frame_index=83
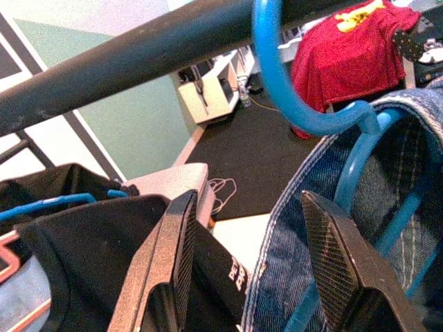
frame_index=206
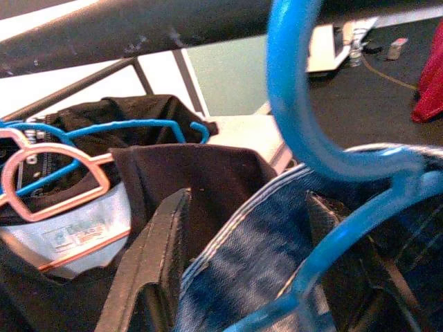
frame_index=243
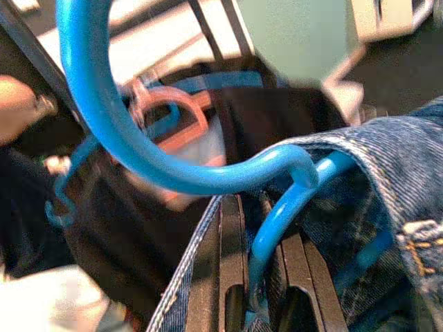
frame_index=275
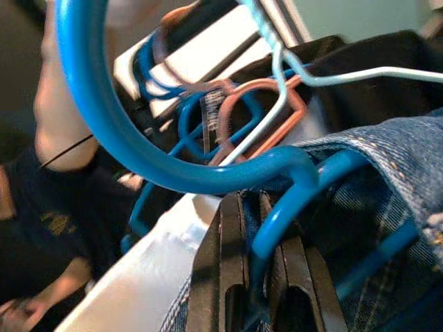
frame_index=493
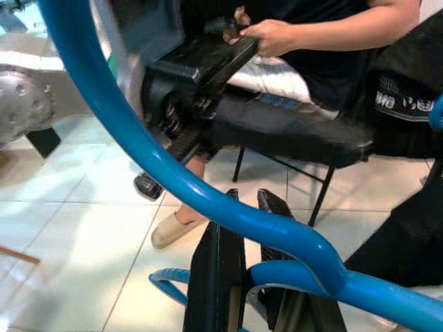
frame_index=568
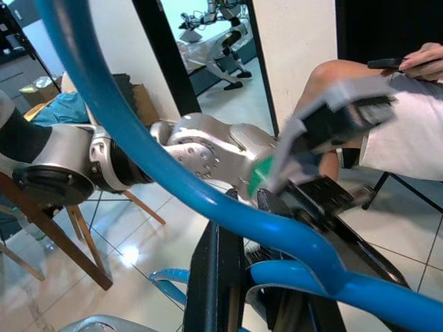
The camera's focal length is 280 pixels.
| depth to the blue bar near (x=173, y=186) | 5.8 cm. |
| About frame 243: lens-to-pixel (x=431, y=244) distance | 7.0 cm. |
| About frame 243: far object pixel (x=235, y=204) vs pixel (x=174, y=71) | Pixel (x=174, y=71). |
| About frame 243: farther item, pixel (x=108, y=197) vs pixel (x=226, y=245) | Pixel (x=108, y=197). |
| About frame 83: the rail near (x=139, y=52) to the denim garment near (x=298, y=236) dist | 11.4 cm. |
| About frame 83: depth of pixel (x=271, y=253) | 13.9 cm. |
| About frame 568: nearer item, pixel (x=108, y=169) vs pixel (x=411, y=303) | Pixel (x=411, y=303). |
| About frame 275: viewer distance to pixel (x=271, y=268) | 7.2 cm. |
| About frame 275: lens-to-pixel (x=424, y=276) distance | 9.2 cm. |
